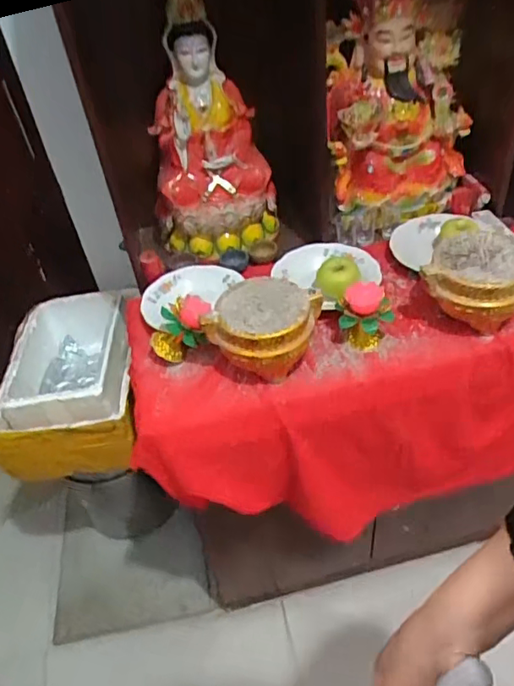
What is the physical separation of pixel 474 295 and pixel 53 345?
3.165ft

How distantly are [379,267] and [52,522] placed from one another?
1180mm

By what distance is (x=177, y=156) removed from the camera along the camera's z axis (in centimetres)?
108.9

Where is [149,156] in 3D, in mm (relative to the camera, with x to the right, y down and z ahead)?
(-209, -362, 1064)

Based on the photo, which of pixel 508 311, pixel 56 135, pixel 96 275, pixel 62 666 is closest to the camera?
pixel 508 311

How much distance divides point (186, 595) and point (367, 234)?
1035mm

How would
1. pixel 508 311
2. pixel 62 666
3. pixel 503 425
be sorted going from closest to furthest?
pixel 508 311 < pixel 503 425 < pixel 62 666

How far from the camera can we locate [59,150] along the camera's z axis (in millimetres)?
1278

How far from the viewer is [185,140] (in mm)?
1068

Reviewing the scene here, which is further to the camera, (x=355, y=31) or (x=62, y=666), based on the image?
(x=62, y=666)

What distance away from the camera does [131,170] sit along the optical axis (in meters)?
1.043

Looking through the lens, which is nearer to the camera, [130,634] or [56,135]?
[56,135]

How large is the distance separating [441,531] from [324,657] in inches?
16.40

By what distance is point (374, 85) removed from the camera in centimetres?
118.4

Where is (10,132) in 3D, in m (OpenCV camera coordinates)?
(-0.583, -0.498, 1.294)

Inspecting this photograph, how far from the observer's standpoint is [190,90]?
109.0cm

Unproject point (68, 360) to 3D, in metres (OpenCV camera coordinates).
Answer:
(-0.464, 0.043, 1.351)

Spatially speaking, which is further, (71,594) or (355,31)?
(71,594)

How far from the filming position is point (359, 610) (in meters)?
1.386

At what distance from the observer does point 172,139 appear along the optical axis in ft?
3.524

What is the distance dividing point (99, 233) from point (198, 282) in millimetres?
557

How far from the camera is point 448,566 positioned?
142.3 cm

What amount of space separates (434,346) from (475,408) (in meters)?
0.134
